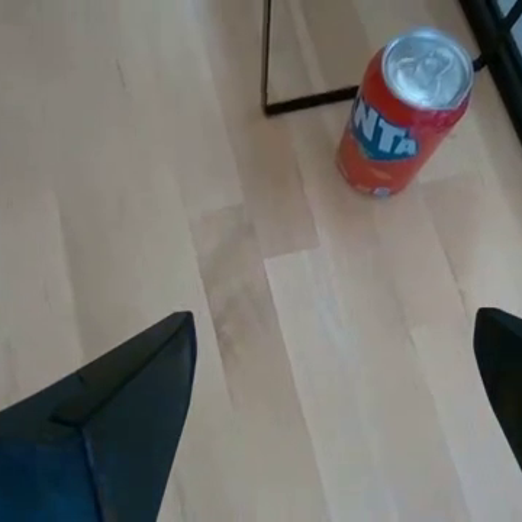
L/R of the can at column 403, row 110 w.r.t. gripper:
Right.
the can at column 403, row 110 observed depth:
27.0 centimeters.
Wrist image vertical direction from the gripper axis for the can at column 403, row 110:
Up.
